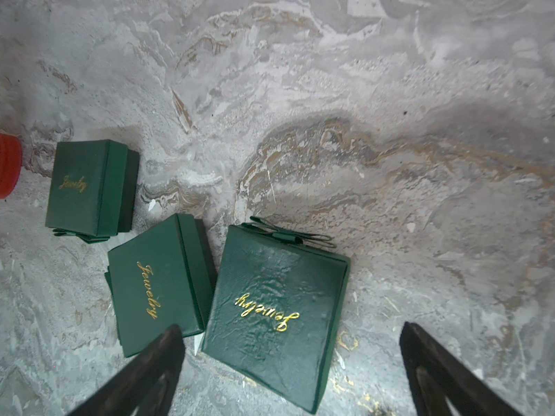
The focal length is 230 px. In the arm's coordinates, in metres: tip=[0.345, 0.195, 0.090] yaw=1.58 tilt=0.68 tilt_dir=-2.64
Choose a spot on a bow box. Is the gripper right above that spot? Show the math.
Bow box: at (271, 332)
Where the gripper would land: (324, 307)
Offset right in the image ≈ -0.034 m
Offset up in the image ≈ -0.018 m
Image right, in the arm's axes = (cos(yaw), sin(yaw)) = (cos(1.58), sin(1.58)) = (-0.009, 1.000)
Image up, in the arm's axes = (-sin(yaw), cos(yaw)) = (-1.000, -0.009)
Move = offset right × image right + offset up × image up = -0.034 × (-0.009, 1.000) + (-0.018) × (-1.000, -0.009) = (0.018, -0.034) m
Target = tip + move = (0.345, 0.195) + (0.018, -0.034) = (0.363, 0.161) m
Distance to move = √(0.018² + (-0.034)²) = 0.038 m
Lined up (within 0.02 m)? 0.038 ≥ 0.02, so no
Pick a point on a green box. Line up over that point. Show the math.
Green box: at (162, 273)
Where the gripper would land: (324, 307)
Offset right in the image ≈ -0.129 m
Offset up in the image ≈ 0.011 m
Image right, in the arm's axes = (cos(yaw), sin(yaw)) = (cos(1.58), sin(1.58)) = (-0.009, 1.000)
Image up, in the arm's axes = (-sin(yaw), cos(yaw)) = (-1.000, -0.009)
Move = offset right × image right + offset up × image up = -0.129 × (-0.009, 1.000) + 0.011 × (-1.000, -0.009) = (-0.010, -0.129) m
Target = tip + move = (0.345, 0.195) + (-0.010, -0.129) = (0.335, 0.066) m
Distance to move = √((-0.010)² + (-0.129)²) = 0.129 m
Lined up before moving (within 0.02 m)? 0.129 ≥ 0.02, so no
